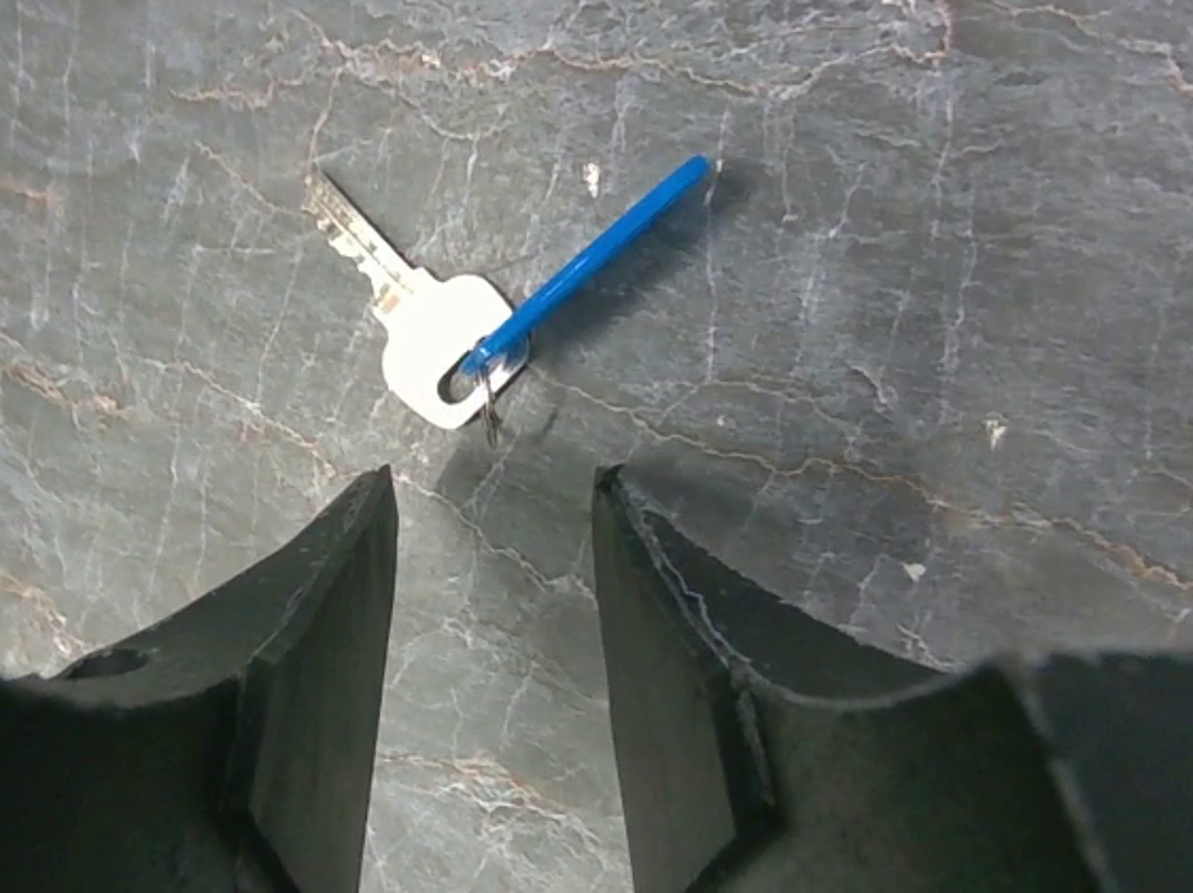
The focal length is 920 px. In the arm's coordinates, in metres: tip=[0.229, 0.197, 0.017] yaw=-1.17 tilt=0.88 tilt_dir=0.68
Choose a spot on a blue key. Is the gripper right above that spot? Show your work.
Blue key: at (642, 215)
Spot straight below the gripper: (512, 480)
Offset right in the image: about 0.023 m
Offset up in the image: about 0.044 m
Image right, in the arm's axes = (cos(yaw), sin(yaw)) = (cos(-1.17), sin(-1.17)) = (0.390, -0.921)
Image up, in the arm's axes = (-sin(yaw), cos(yaw)) = (0.921, 0.390)
Move = offset right * image right + offset up * image up = 0.023 * (0.390, -0.921) + 0.044 * (0.921, 0.390) = (0.049, -0.004) m
Goal = tip + move = (0.229, 0.197) + (0.049, -0.004) = (0.278, 0.193) m
Distance to move = sqrt(0.049^2 + (-0.004)^2) = 0.049 m
Lined up (within 0.02 m)? 0.049 >= 0.02, so no
